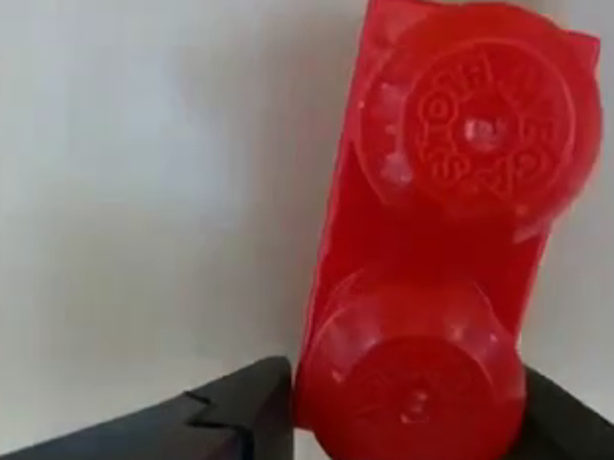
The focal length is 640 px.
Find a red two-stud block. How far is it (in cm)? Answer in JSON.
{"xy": [471, 118], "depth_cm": 7.4}
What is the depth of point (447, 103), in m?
0.074
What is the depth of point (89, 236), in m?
0.107
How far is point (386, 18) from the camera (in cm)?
8.3
